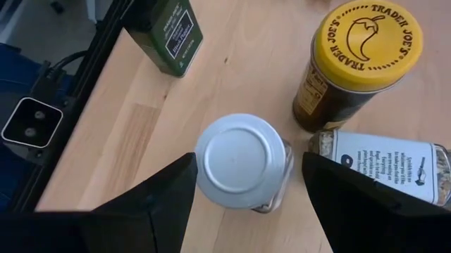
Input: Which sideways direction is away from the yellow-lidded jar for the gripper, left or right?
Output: left
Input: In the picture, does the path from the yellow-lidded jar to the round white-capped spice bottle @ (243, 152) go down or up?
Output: down
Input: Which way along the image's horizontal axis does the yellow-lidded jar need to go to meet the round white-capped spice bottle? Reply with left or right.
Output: left
